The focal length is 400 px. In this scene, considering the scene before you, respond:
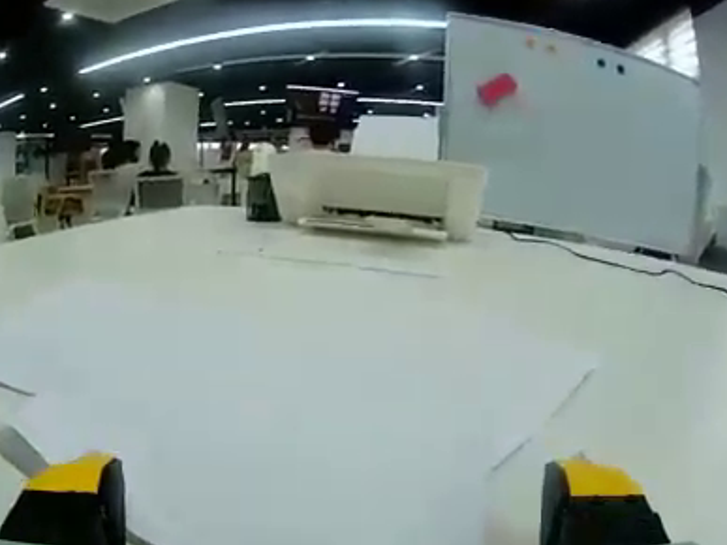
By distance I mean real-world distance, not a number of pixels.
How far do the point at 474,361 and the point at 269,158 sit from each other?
0.62 m

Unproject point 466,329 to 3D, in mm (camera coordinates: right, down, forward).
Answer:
(81, 44, 302)

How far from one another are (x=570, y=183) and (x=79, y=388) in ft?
3.79

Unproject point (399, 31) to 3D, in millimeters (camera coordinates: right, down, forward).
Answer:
(486, -2942, 4171)

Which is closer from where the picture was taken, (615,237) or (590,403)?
(590,403)

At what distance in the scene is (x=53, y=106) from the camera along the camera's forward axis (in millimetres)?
4083

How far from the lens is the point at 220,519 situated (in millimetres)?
107

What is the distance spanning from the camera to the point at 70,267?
389 mm

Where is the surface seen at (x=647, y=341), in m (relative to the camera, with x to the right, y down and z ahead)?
(0.263, 0.059, 0.292)

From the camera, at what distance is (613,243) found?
1.01 m

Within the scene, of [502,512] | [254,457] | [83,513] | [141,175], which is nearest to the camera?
[83,513]

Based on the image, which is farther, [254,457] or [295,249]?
[295,249]

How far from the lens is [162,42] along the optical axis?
144.78 inches

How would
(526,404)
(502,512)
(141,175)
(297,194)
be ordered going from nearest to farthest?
1. (502,512)
2. (526,404)
3. (297,194)
4. (141,175)

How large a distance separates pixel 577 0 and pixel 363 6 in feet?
7.12

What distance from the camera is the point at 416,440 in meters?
0.16

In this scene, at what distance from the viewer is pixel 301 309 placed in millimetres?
320

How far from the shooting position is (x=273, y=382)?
20.3cm

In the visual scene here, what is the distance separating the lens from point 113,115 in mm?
4417

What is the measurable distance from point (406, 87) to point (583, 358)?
214.48 inches

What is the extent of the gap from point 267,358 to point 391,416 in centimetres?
8.8

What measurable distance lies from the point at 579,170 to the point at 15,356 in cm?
121.5

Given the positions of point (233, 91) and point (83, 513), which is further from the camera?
point (233, 91)
